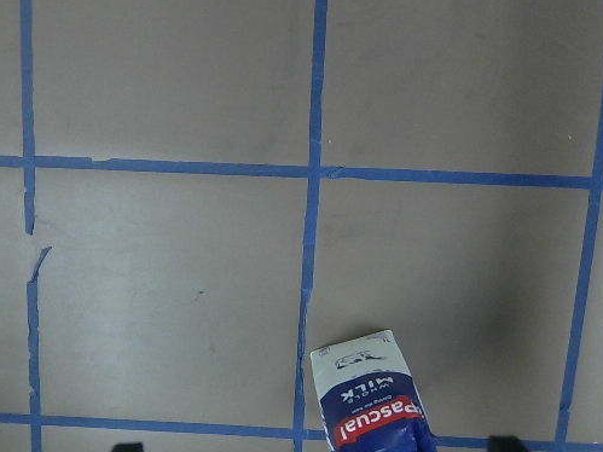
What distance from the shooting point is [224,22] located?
0.459 m

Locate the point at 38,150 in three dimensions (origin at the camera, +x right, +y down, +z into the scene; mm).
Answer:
(-224, -64, 469)

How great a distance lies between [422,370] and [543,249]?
0.147 metres

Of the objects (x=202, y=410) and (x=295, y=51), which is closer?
(x=295, y=51)

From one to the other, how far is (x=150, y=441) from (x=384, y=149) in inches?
13.29

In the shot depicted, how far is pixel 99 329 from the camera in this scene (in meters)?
0.491

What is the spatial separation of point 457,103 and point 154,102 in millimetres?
250

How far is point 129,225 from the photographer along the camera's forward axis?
0.479m

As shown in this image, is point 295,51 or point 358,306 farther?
point 358,306

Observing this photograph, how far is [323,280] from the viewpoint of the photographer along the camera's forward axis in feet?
1.607

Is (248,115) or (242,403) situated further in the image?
(242,403)

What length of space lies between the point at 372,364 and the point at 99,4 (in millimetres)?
357

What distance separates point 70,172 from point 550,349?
444mm

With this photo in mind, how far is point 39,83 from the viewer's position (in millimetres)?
462

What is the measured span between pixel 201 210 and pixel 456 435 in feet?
1.004

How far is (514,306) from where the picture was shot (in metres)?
0.496

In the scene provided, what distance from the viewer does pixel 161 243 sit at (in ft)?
1.582

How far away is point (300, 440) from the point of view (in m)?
0.509

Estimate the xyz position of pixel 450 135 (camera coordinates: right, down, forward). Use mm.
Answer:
(122, -74, 476)

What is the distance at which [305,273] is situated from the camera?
48.9cm

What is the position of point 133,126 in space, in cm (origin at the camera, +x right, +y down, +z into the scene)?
(-14.1, -8.4, 46.8)
